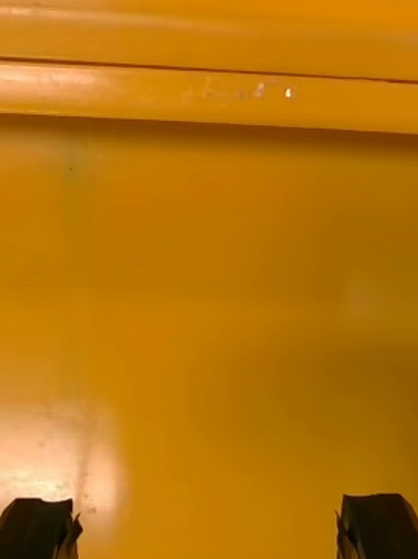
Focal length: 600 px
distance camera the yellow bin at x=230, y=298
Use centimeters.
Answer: ~26.4 cm
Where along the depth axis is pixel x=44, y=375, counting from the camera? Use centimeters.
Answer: ~27.4 cm
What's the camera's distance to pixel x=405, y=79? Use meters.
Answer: ~0.175 m
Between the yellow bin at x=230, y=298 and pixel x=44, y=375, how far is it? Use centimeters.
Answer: ~9.2 cm
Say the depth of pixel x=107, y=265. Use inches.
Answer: ~10.1 in
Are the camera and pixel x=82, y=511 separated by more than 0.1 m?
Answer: yes
